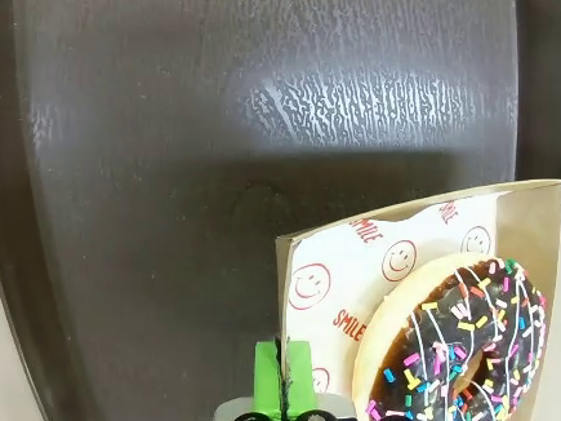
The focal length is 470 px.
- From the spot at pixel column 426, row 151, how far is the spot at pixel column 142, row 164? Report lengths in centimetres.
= 13.8
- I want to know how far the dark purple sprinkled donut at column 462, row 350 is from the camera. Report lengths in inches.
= 6.2
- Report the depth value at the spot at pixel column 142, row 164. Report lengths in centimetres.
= 21.4
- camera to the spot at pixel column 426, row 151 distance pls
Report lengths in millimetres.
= 223
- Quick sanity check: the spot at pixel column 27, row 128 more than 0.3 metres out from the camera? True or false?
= false
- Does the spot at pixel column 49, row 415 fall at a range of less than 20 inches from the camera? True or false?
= true
